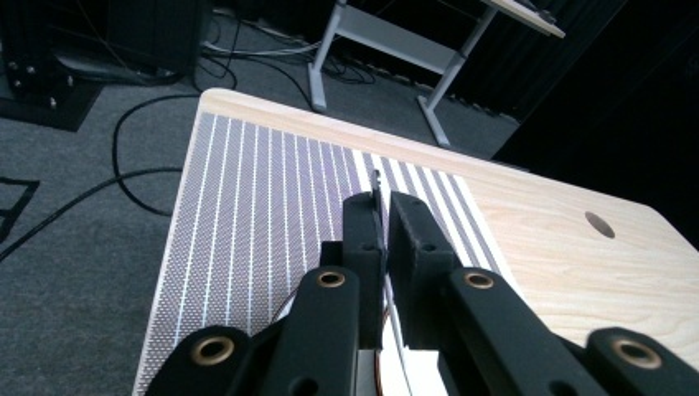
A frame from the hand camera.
Is the spot at pixel <132, 94> at less than 2.8 m from the camera? Yes.
Distance of the spot at pixel <361, 188> relative to the spot at pixel <591, 256>? Around 0.31 m.
depth from camera for the spot at pixel <591, 256> Around 0.44 m.
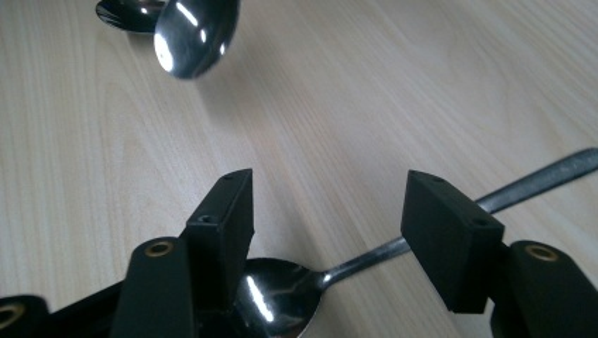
Is the spot at pixel <536, 14> at less than 0.082 m from the camera? No.
Distance of the spot at pixel <536, 14> relative to the spot at pixel <265, 209>? Around 0.18 m.
depth from camera for the spot at pixel <265, 209> Around 0.14 m.
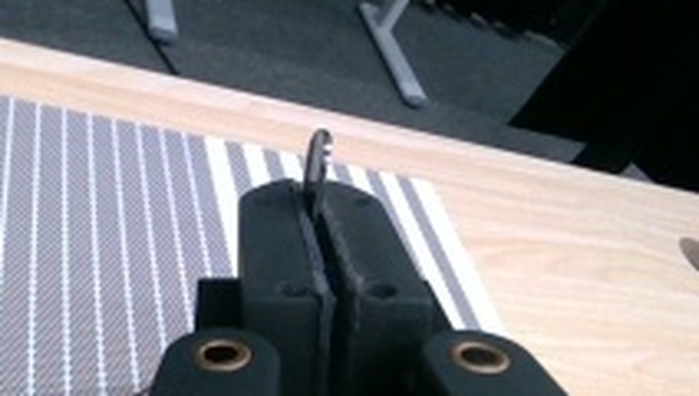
Is the spot at pixel <357, 18> at less than 6 m from the camera? Yes.
Distance of the spot at pixel <44, 4> relative to the spot at pixel <18, 199>? Around 1.45 m.
depth from camera for the spot at pixel <18, 199> Around 0.29 m.
